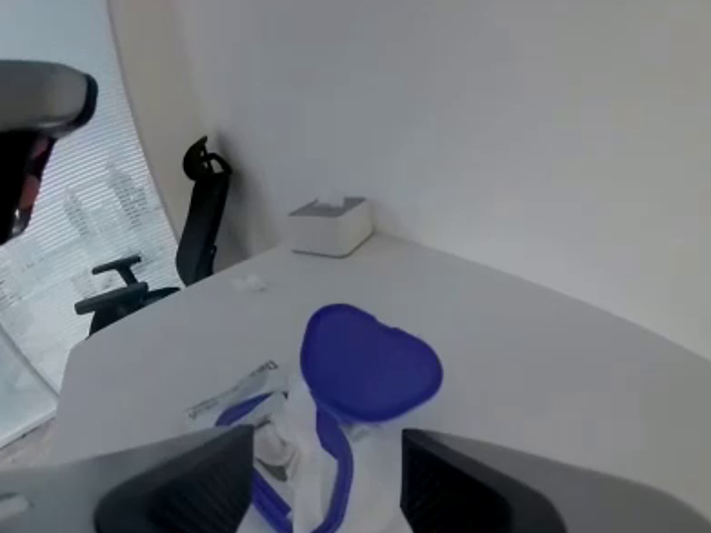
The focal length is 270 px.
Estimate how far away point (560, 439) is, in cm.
15.6
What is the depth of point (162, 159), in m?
1.056
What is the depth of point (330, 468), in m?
0.140
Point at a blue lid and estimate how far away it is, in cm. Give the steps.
Pixel: (366, 370)
Endpoints: (305, 341), (426, 400)
Apparent span = sqrt((426 - 305)^2 + (400 - 341)^2) = 135 px
Real span ≈ 9.3 cm
Depth = focal length * real span / apparent span = 270 * 9.3 / 135 = 18.6 cm
